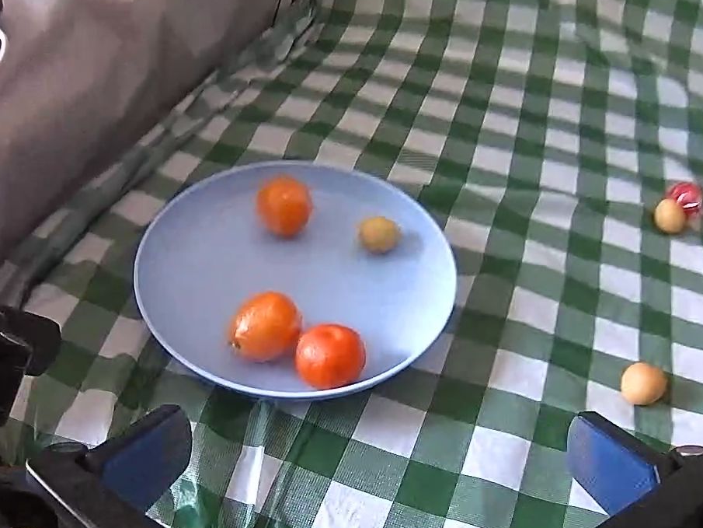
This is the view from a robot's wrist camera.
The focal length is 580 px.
With the camera held level facing north, which way from centre lies the blue plate at (200, 253), west or east? -> west
If the gripper were lined up over the oranges but meant to reach the tan fruit at (380, 234), which way should it shift in the image, left or right? -> right
To touch the tan fruit at (380, 234) and then the oranges, should the gripper travel to the right or left? -> left
After a quarter turn to the right, which edge would the blue plate at (200, 253) be closer to, the bottom or top? -> top
